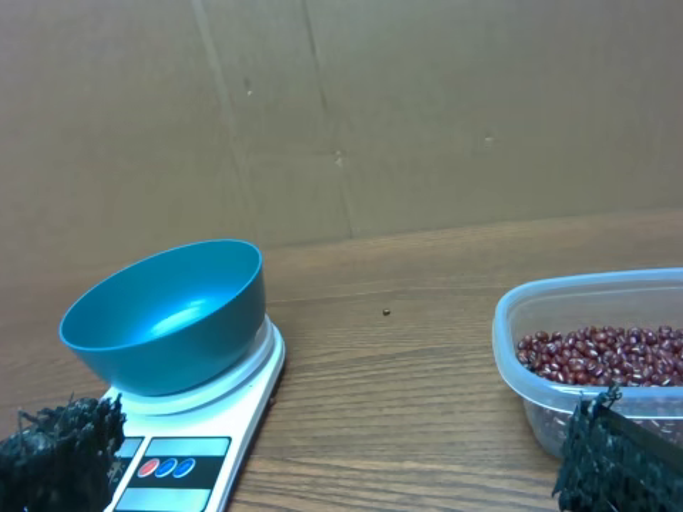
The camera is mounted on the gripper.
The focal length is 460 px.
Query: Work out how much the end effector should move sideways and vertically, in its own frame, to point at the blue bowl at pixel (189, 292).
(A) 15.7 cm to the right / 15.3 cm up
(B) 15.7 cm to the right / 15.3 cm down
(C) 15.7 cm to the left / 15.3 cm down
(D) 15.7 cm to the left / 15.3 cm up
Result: C
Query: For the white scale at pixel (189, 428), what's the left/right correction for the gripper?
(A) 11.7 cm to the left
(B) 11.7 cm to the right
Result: A
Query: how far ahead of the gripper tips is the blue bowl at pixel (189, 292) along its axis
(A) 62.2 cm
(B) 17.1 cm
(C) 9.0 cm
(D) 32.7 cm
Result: D
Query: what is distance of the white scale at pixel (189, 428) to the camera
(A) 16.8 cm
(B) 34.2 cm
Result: B
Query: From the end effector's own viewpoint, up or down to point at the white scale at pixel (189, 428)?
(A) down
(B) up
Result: A
